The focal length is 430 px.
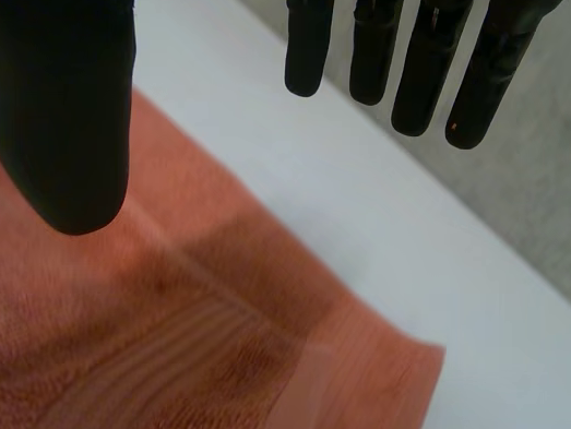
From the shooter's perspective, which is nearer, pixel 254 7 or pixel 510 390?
pixel 510 390

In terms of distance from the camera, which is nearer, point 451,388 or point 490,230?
point 451,388

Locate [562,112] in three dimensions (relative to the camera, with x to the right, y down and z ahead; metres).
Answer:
(0.329, -0.120, 0.489)

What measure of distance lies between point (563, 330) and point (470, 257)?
0.157 m

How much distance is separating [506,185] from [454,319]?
20.7 centimetres

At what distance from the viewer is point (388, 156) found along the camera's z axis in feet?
1.856

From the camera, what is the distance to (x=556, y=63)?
47.7 centimetres

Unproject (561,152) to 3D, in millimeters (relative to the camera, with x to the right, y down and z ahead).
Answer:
(336, -76, 504)

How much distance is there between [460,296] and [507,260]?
0.126m

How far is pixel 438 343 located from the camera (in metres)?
0.431

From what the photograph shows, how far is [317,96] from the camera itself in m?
0.574

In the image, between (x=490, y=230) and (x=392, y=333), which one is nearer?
(x=392, y=333)

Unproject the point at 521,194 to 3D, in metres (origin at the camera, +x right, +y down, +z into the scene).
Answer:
(0.306, -0.026, 0.543)

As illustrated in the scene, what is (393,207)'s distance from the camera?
0.502 metres

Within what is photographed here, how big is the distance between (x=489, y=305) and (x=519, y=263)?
0.106 metres

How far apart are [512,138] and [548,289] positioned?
210 millimetres

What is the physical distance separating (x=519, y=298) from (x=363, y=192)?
0.797 feet

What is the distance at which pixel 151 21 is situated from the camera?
1.657ft

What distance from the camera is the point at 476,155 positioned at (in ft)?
1.825

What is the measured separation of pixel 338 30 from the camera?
1.962ft

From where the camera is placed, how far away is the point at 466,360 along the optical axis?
1.431ft
